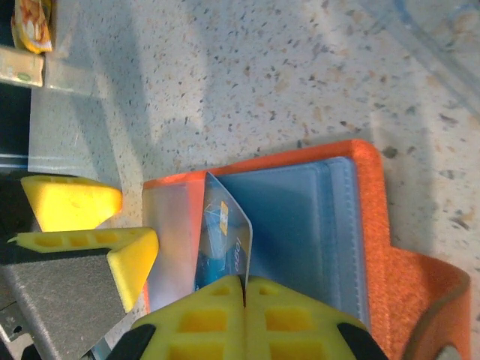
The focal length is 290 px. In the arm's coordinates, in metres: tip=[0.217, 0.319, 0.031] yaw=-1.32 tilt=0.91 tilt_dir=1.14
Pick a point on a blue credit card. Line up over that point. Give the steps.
Blue credit card: at (223, 229)
Going straight down, the gripper lands at: (276, 282)
Gap right in the image ≈ -0.020 m
Gap up in the image ≈ 0.018 m
Image right, in the arm's axes = (cos(yaw), sin(yaw)) = (cos(-1.32), sin(-1.32)) = (0.248, -0.969)
Image up, in the arm's axes = (-sin(yaw), cos(yaw)) = (0.969, 0.248)
Move = gap right × image right + gap up × image up = -0.020 × (0.248, -0.969) + 0.018 × (0.969, 0.248) = (0.012, 0.024) m
Goal = tip + move = (0.217, 0.319) + (0.012, 0.024) = (0.229, 0.343) m
Distance to move = √(0.012² + 0.024²) = 0.027 m
Already lined up (within 0.02 m)? 0.027 ≥ 0.02, so no
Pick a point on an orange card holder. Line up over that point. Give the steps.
Orange card holder: at (376, 225)
Going straight down, the gripper lands at: (276, 282)
Gap right in the image ≈ 0.035 m
Gap up in the image ≈ 0.022 m
Image right, in the arm's axes = (cos(yaw), sin(yaw)) = (cos(-1.32), sin(-1.32)) = (0.248, -0.969)
Image up, in the arm's axes = (-sin(yaw), cos(yaw)) = (0.969, 0.248)
Move = gap right × image right + gap up × image up = 0.035 × (0.248, -0.969) + 0.022 × (0.969, 0.248) = (0.030, -0.028) m
Goal = tip + move = (0.217, 0.319) + (0.030, -0.028) = (0.247, 0.291) m
Distance to move = √(0.030² + (-0.028)²) = 0.041 m
Already lined up (within 0.02 m)? 0.041 ≥ 0.02, so no
